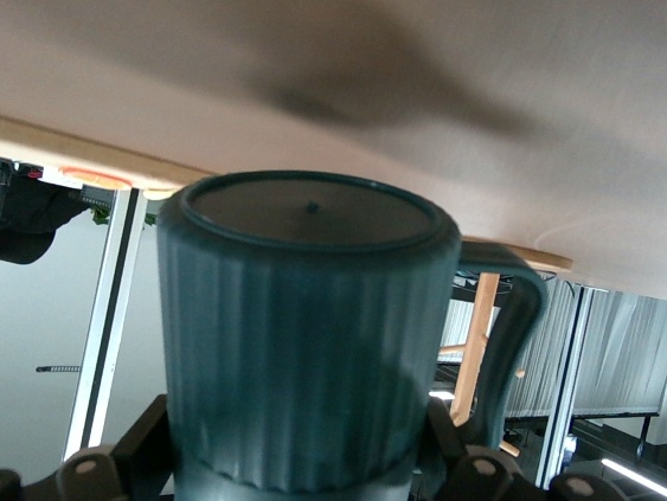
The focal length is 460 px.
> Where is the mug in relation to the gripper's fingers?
The mug is between the two black gripper fingers.
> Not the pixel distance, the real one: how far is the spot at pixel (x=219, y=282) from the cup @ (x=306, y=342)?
2.1 centimetres
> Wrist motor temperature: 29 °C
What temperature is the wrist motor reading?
The wrist motor is reading 29 °C.
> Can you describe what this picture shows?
A ribbed teal mug with a handle sits between black gripper fingers with its base in view, near a pale surface, with a room with metal posts and a wooden stand in the background.
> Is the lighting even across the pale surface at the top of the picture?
No, a dark, soft-edged shadow falls across part of it.
